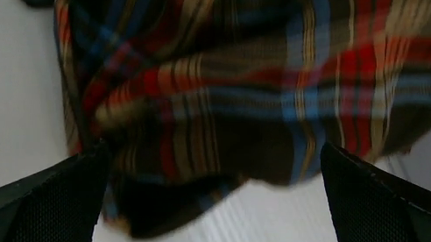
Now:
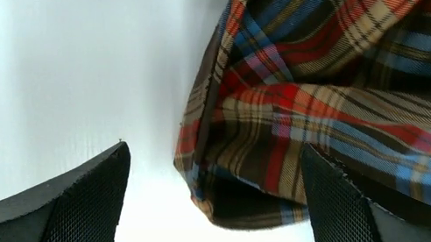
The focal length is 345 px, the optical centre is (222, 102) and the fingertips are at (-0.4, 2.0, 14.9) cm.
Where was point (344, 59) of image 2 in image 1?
[191, 31]
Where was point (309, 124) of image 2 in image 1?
[188, 101]
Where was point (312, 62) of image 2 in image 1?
[167, 45]
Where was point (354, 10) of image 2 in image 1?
out of view
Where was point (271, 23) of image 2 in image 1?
[119, 22]
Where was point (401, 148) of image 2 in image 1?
[275, 92]
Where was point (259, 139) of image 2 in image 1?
[147, 134]
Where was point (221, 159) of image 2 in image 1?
[114, 168]
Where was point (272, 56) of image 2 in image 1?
[129, 52]
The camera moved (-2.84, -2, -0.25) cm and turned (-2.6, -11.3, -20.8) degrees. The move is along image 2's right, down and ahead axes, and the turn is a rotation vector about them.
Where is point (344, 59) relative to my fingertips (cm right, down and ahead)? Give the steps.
In image 1: (191, 31)
Lens distortion: small
Corrected for the turn = (191, 31) rotated by (2.6, 11.3, 20.8) degrees = (289, 20)
Parallax in x = 289 - 344 = -55 px
Pixels from centre = 289 - 222 = 67 px
Depth = (focal length × move right - pixels from centre × move ahead) / parallax = (345 × (-2.84) - 67 × (-0.25)) / (-55) = (-979.8 - (-16.75)) / (-55) = -963.05 / (-55) = 17.5 cm
Right of the camera = (x - centre x) × depth / focal length = (344 - 222) × 17.5 / 345 = 6.2 cm
Down from the camera = (y - centre y) × depth / focal length = (59 - 102) × 17.5 / 345 = -2.2 cm
Offset = (right, down, depth) - fingertips = (6.2, -2.2, 17.5) - (-0.4, 2.0, 14.9) = (6.6, -4.2, 2.6) cm
If I closed now, would that point be between the fingertips? no
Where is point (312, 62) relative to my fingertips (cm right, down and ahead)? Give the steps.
In image 1: (167, 45)
Lens distortion: small
Corrected for the turn = (167, 45) rotated by (2.6, 11.3, 20.8) degrees = (261, 26)
Parallax in x = 261 - 312 = -51 px
Pixels from centre = 261 - 222 = 39 px
Depth = (focal length × move right - pixels from centre × move ahead) / parallax = (345 × (-2.84) - 39 × (-0.25)) / (-51) = (-979.8 - (-9.75)) / (-51) = -970.05 / (-51) = 19.0 cm
Right of the camera = (x - centre x) × depth / focal length = (312 - 222) × 19.0 / 345 = 5.0 cm
Down from the camera = (y - centre y) × depth / focal length = (62 - 102) × 19.0 / 345 = -2.2 cm
Offset = (right, down, depth) - fingertips = (5.0, -2.2, 19.0) - (-0.4, 2.0, 14.9) = (5.4, -4.2, 4.1) cm
If I closed now, would that point be between the fingertips? no
